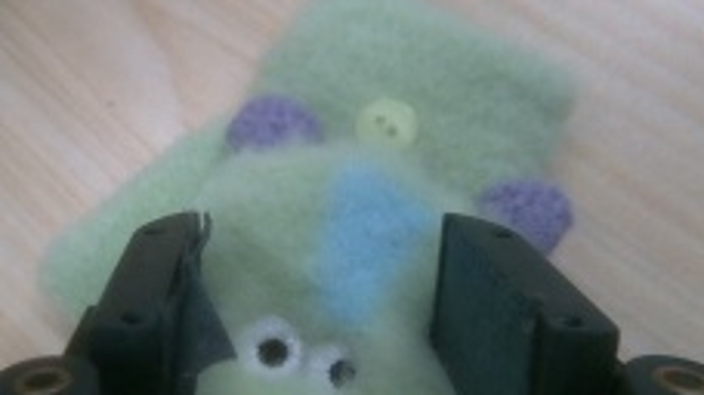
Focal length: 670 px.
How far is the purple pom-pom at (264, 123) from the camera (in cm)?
12.0
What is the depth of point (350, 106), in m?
0.130
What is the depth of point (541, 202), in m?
0.116
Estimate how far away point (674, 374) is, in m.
0.067
